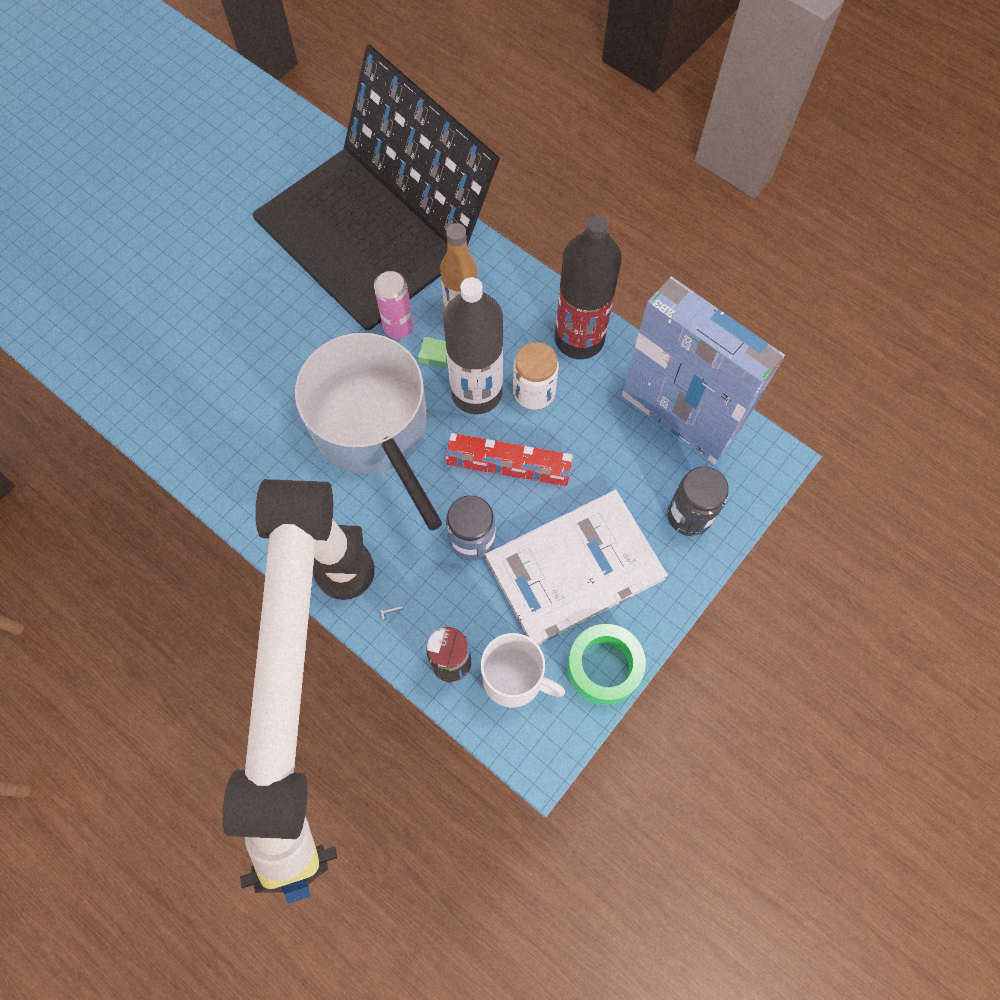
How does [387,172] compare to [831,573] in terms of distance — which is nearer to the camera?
[387,172]

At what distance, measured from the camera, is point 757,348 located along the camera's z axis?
1.253 metres

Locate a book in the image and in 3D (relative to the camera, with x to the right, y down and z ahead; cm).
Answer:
[575, 567], at (11.7, 10.5, 141.8)

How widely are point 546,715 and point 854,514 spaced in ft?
4.177

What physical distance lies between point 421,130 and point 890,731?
165.1cm

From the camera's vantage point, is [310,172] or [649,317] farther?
[310,172]

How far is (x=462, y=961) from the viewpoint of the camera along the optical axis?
1.938m

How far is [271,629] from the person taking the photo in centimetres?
103.8

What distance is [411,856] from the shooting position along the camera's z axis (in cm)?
201.1

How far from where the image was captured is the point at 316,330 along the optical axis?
1.594 m

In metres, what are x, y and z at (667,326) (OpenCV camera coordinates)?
(0.237, -0.245, 1.292)

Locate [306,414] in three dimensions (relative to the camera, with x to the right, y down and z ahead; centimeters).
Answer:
(-31.4, -13.9, 148.2)

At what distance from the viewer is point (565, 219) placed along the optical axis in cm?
260.8

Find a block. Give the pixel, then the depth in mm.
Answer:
[433, 352], 1555 mm

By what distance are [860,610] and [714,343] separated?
1212mm

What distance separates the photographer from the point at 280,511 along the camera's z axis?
3.472ft

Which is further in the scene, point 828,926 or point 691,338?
point 828,926

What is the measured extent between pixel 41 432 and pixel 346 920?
1.440m

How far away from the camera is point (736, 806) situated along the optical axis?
2048mm
